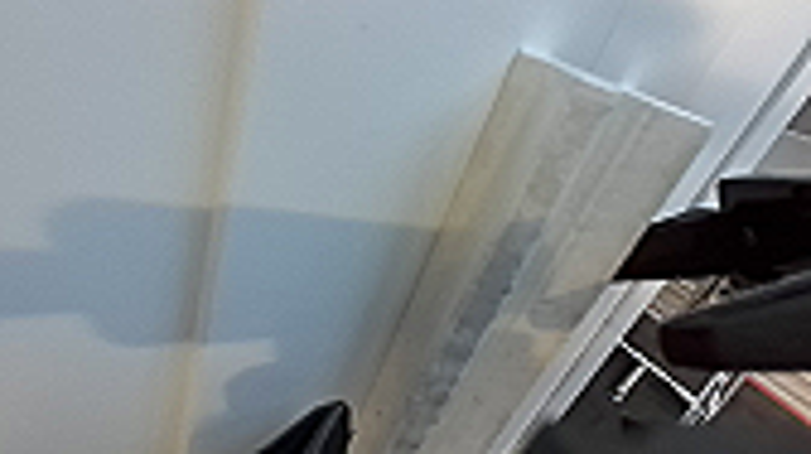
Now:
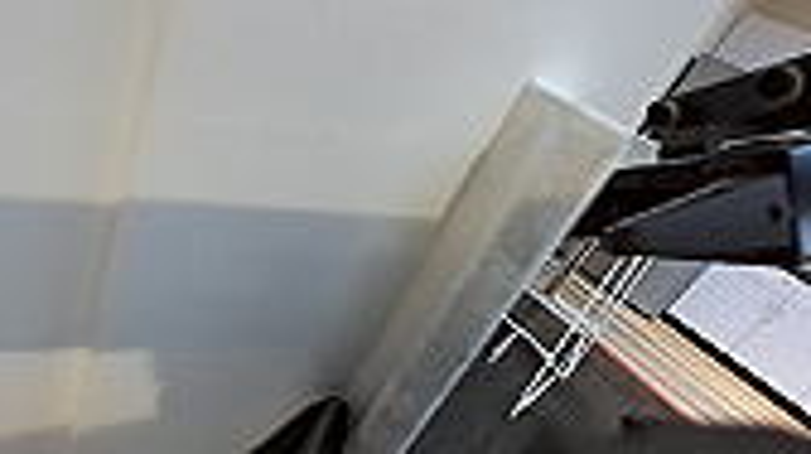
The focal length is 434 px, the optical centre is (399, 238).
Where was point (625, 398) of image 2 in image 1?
[793, 447]
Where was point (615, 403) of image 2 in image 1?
[781, 453]
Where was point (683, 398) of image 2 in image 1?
out of view
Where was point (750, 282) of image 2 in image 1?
out of view
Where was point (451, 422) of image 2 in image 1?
out of view
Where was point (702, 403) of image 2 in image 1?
out of view
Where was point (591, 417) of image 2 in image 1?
out of view
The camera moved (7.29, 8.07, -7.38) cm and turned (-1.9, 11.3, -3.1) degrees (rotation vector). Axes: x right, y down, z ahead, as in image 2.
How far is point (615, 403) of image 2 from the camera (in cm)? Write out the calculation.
Match in image 1: (781, 453)
Lens distortion: small
Corrected for the turn = (781, 453) rotated by (1.9, -11.3, 3.1) degrees = (637, 424)
Parallax in x = 637 - 615 = 22 px
Pixels from centre = 637 - 399 = 238 px
Depth = (focal length · move right - pixels from centre · move ahead) / parallax = (434 · 7.29 - 238 · (-7.38)) / 22 = (3163.86 - (-1756.44)) / 22 = 4920.3 / 22 = 223.7 cm
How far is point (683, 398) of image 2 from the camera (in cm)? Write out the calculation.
Match in image 1: out of view, so can't triangulate
Depth by eye ≈ 259.3 cm
